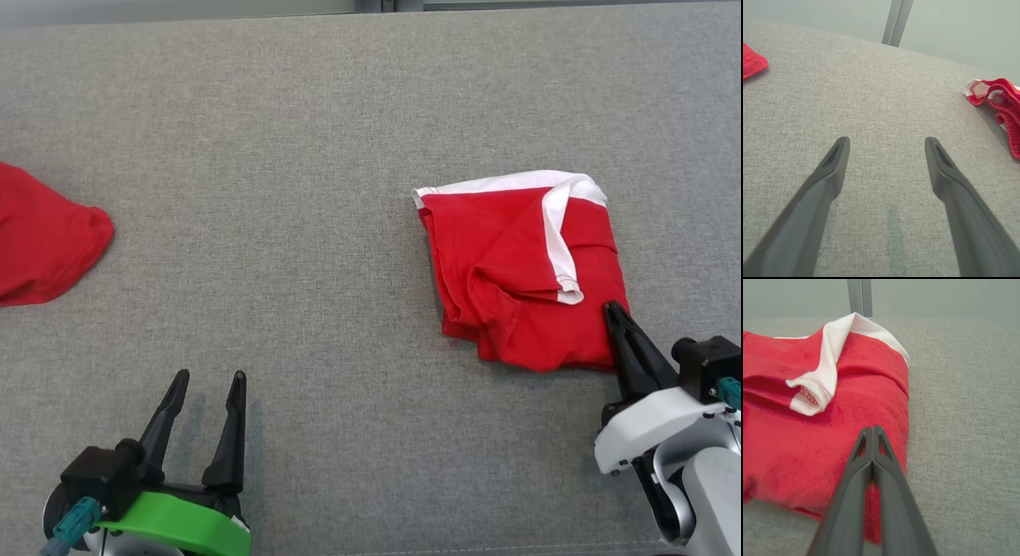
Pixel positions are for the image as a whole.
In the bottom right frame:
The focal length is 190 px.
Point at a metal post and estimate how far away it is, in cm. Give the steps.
Position in the image: (859, 296)
Opposite edges: (849, 298), (871, 297)
Size in pixels = sqrt((871 - 849)**2 + (298 - 297)**2) = 22 px
Real size ~ 7.2 cm
Depth = focal length * real size / size in pixels = 190 * 7.2 / 22 = 62.2 cm
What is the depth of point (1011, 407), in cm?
15.4
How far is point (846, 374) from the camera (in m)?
0.13
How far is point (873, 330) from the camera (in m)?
0.16
